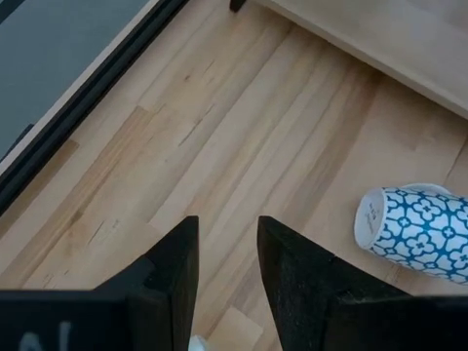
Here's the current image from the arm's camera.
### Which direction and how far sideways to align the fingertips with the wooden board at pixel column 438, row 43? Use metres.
0.257 m right

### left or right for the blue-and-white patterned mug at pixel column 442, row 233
Right

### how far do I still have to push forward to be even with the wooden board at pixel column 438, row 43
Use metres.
Approximately 0.296 m

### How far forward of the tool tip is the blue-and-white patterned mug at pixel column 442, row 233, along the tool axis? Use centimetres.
Approximately 14.4 cm

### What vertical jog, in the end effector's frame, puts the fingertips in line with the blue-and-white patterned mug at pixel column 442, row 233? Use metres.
0.083 m down

